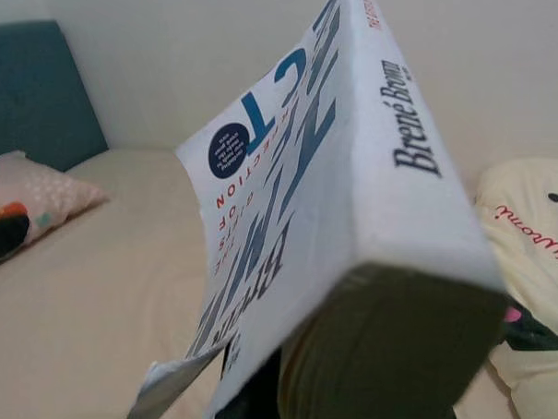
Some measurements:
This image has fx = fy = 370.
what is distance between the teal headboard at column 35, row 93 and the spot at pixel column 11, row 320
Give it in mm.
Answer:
Just about 758 mm.
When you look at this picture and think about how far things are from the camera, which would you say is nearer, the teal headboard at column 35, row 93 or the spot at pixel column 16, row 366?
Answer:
It looks like the spot at pixel column 16, row 366 is nearer.
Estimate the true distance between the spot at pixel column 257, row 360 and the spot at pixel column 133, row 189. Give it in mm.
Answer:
1019 mm
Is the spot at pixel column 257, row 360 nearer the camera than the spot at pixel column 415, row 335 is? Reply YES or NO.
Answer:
NO
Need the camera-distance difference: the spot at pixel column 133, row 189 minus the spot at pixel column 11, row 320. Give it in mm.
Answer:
By about 355 mm.
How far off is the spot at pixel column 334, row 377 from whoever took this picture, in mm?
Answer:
Roughly 68 mm.
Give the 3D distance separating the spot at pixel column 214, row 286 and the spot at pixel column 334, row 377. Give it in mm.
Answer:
120 mm
